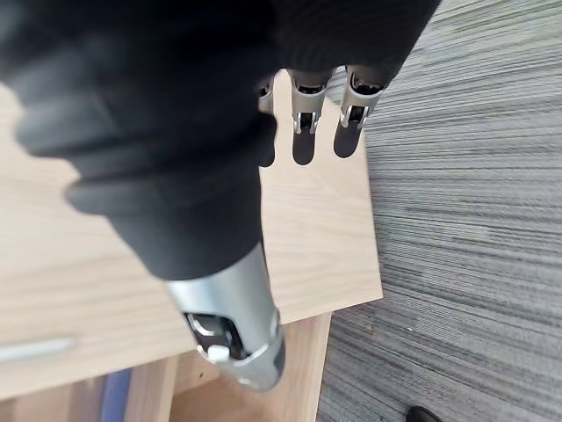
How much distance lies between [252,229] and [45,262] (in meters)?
0.21

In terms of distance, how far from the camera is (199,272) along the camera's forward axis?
0.07m

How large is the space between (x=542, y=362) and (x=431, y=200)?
0.34 m

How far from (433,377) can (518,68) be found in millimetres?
642

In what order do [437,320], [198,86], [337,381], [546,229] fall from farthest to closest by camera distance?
1. [337,381]
2. [437,320]
3. [546,229]
4. [198,86]

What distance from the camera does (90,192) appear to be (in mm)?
54

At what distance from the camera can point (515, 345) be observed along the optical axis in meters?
0.48

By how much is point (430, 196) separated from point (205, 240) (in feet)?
2.13

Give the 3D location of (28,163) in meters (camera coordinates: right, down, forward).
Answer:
(-0.184, -0.044, 0.201)

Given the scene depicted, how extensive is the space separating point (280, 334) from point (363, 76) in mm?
107

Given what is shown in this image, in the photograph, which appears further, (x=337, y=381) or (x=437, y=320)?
(x=337, y=381)

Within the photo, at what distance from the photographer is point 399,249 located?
2.073 feet

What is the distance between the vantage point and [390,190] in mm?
656

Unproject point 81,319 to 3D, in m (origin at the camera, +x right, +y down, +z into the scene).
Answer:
(-0.150, 0.077, 0.210)

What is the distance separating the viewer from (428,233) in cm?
59.0

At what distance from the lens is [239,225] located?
0.06 m

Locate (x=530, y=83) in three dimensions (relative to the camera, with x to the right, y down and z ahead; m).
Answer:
(0.484, -0.257, 0.489)

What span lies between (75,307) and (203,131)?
0.741 feet

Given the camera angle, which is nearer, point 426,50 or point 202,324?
point 202,324

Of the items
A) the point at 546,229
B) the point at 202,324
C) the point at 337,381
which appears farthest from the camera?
the point at 337,381

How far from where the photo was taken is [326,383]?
731 mm

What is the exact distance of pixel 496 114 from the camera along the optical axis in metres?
0.52

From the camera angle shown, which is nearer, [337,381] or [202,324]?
[202,324]
